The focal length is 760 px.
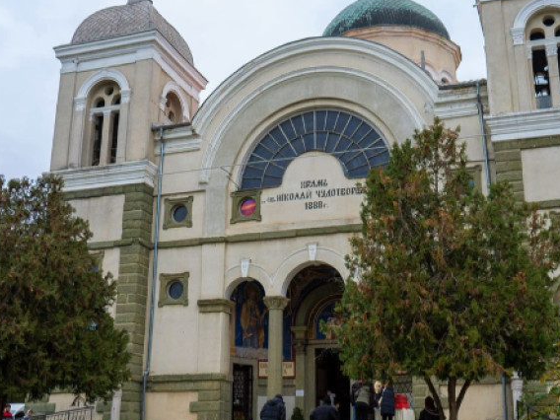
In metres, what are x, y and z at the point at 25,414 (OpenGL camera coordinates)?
(-7.14, -5.74, -21.36)

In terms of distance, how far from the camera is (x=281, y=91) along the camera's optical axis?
22291 mm

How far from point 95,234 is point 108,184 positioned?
154 centimetres

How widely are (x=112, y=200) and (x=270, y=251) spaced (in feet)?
17.1

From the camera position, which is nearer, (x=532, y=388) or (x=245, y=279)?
(x=532, y=388)

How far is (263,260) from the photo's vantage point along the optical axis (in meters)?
20.9

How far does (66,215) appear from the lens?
1585 cm

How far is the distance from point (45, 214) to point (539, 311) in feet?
32.2

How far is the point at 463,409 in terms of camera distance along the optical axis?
58.5 ft

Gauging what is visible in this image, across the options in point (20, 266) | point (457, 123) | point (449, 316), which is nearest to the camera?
point (449, 316)

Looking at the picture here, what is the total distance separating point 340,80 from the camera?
855 inches

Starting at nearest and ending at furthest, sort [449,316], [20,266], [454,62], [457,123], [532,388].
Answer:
[449,316]
[20,266]
[532,388]
[457,123]
[454,62]

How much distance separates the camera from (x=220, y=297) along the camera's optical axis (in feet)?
68.3

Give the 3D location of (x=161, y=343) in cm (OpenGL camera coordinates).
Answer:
(-330, -371, -2106)

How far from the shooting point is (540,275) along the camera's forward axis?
11.8 metres

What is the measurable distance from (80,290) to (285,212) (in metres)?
7.64

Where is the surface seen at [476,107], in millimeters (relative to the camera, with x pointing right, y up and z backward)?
(5252, 2724, -20052)

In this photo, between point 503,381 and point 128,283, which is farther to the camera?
point 128,283

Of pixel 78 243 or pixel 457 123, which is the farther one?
pixel 457 123

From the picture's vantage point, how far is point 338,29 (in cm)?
2942

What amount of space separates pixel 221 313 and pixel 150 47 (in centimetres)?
881

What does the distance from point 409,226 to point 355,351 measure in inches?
87.2

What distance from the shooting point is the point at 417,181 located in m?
12.2
